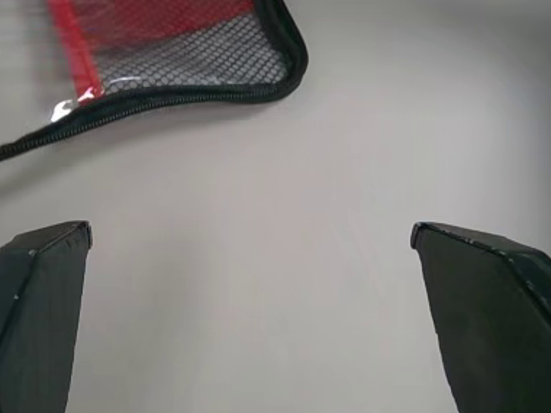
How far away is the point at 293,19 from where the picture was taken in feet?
0.95

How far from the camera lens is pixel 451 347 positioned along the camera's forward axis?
0.09 meters

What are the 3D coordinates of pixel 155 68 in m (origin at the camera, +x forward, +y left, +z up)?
(0.252, 0.054, 0.062)

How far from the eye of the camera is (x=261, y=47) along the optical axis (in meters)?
0.27

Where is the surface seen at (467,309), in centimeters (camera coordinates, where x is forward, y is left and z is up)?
(8.8, -2.8, -1.5)

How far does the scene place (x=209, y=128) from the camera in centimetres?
24.1

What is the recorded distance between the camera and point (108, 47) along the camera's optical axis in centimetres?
25.3

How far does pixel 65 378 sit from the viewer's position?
0.08 meters

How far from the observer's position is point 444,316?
9.6 centimetres

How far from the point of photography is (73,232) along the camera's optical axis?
3.56 inches

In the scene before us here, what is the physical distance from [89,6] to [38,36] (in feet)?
0.10

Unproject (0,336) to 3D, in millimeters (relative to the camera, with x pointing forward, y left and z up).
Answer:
(60, 30, -14)

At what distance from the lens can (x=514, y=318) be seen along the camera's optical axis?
0.249ft
